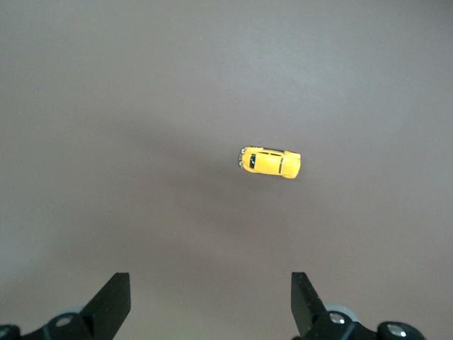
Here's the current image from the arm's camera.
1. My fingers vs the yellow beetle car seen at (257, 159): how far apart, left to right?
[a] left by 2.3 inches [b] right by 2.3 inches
b
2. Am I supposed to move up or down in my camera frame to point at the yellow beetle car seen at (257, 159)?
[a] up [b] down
a
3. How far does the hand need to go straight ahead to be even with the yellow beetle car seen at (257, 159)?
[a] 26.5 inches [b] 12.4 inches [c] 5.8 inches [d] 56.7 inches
b
